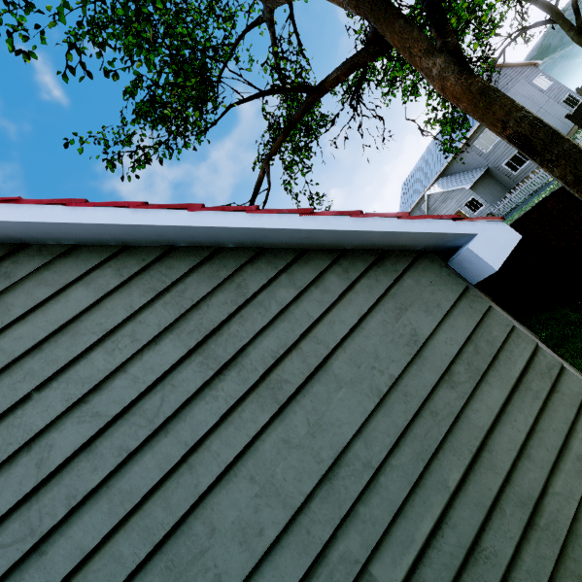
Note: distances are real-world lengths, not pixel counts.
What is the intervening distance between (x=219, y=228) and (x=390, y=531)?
7.81 feet

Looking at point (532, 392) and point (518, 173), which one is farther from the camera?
point (518, 173)

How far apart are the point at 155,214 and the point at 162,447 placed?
162 centimetres

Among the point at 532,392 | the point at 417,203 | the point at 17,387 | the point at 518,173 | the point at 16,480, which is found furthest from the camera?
the point at 417,203

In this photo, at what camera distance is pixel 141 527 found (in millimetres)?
1862

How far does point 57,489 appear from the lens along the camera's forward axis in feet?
6.16

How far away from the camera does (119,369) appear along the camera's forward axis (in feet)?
7.13

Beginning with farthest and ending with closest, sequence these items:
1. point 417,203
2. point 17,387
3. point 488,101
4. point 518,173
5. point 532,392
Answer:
point 417,203, point 518,173, point 488,101, point 532,392, point 17,387

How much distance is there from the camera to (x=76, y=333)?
87.3 inches

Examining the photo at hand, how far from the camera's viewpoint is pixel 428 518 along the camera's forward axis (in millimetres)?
2050

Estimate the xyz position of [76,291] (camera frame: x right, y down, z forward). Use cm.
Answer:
(-159, 1, 233)

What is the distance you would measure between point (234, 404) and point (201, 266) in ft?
3.63

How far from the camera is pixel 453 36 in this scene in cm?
478

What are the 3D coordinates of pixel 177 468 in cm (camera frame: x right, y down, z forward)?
(-73, 114, 200)

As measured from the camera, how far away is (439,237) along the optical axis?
8.80ft

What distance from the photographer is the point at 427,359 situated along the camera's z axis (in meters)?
2.47

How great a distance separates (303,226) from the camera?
2.44 m

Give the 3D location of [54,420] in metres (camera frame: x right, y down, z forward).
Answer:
(-1.52, 0.83, 2.01)

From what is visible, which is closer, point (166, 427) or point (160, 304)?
point (166, 427)

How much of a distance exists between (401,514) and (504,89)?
35397 millimetres

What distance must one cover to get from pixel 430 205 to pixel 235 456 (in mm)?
33366

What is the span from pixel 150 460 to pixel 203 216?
5.58 feet

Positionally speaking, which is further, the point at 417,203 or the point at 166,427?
the point at 417,203
